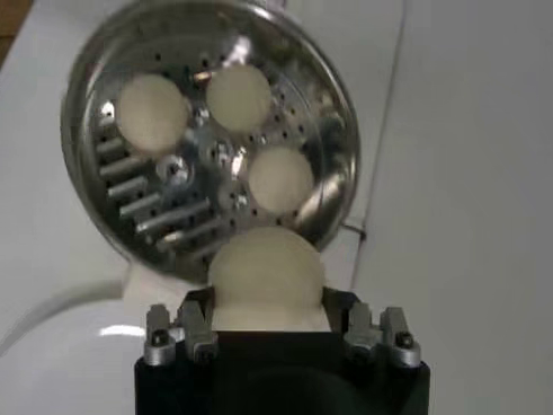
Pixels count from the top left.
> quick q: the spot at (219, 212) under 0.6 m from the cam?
Yes.
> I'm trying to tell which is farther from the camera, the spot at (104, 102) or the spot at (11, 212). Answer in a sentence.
From the camera's viewpoint, the farther of the spot at (104, 102) and the spot at (11, 212) is the spot at (11, 212).
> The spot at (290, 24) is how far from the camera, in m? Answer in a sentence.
The spot at (290, 24) has a depth from the camera of 0.411 m.
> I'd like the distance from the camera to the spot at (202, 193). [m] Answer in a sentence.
In this image, the depth of the spot at (202, 193) is roughly 0.411 m.
